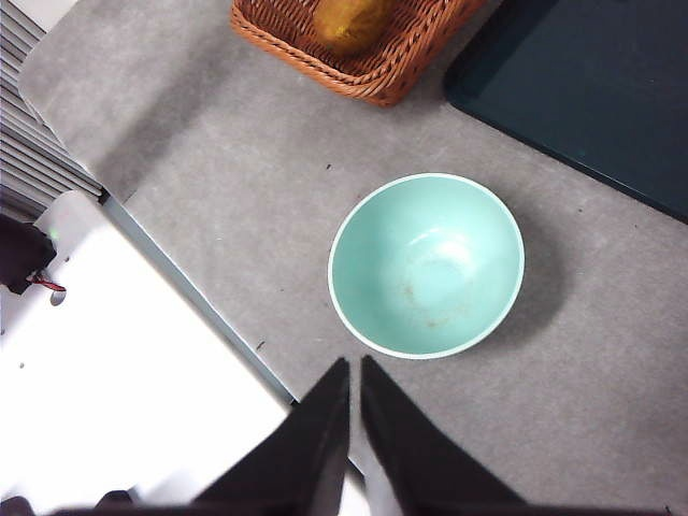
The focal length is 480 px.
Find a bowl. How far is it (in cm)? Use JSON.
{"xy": [428, 257], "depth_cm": 34.9}
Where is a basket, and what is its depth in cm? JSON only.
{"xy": [378, 75], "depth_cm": 34.7}
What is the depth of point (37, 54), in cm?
62.6
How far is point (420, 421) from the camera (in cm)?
8.8
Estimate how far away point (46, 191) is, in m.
1.505
